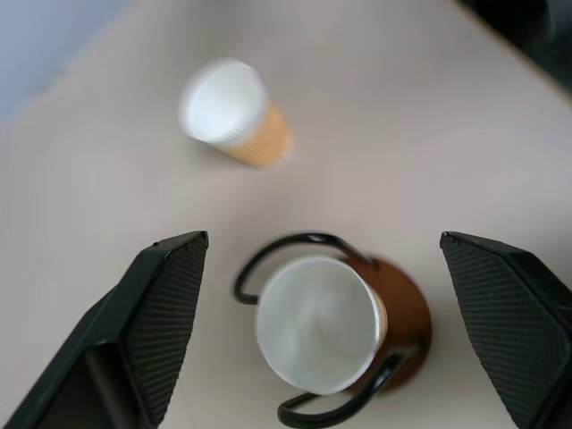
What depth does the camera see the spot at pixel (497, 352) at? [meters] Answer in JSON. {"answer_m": 0.078}
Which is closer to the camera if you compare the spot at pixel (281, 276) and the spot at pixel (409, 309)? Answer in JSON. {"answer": "spot at pixel (281, 276)"}
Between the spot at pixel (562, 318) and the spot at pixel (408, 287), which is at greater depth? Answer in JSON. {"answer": "spot at pixel (408, 287)"}
